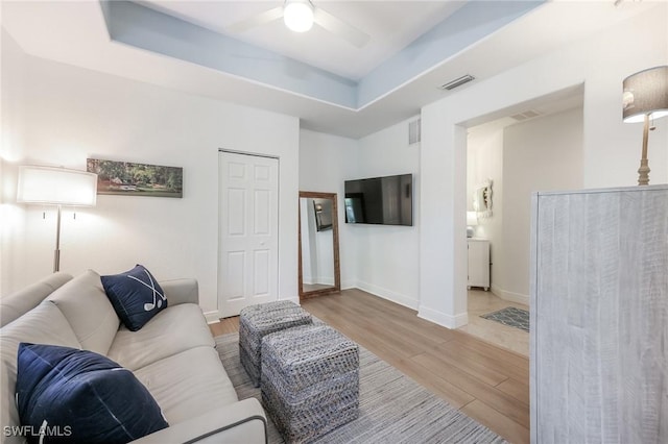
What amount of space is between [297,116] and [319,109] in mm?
387

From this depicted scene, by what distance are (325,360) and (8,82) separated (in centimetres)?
319

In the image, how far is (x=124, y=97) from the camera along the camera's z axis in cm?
264

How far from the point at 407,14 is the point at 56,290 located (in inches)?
132

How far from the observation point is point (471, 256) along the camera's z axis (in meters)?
4.49

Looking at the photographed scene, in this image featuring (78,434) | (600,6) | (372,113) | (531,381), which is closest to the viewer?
(78,434)

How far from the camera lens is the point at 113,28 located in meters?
2.11

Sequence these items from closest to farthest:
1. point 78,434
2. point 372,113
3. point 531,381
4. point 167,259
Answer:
1. point 78,434
2. point 531,381
3. point 167,259
4. point 372,113

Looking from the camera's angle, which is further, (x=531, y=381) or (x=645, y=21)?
(x=645, y=21)

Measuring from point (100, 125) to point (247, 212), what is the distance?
5.49 ft

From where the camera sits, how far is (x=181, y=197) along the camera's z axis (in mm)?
2938

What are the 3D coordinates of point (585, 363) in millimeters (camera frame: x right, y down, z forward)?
(1141, 643, 1168)

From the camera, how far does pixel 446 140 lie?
9.96ft

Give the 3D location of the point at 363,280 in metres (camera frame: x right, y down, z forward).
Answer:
(0.53, 1.06, 4.62)

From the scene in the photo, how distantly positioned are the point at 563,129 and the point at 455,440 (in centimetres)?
407

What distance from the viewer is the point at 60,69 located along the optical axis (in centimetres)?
238

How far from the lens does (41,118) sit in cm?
232

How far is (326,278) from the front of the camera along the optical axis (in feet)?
14.5

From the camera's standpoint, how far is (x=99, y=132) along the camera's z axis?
8.33ft

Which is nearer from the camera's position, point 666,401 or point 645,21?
point 666,401

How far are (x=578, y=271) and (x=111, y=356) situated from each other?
2.50 m

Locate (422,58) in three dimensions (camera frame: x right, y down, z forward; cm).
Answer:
(89, -164, 259)
